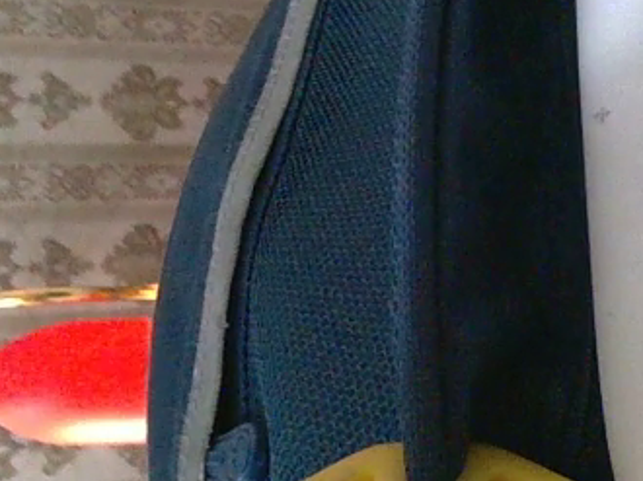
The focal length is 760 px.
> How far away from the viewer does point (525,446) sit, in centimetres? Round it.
9 centimetres
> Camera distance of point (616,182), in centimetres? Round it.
8 centimetres
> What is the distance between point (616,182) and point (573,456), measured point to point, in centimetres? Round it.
3 centimetres
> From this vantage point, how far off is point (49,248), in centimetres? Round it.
66 centimetres
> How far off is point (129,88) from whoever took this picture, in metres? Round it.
0.69 metres
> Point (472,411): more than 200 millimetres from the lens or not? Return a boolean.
False
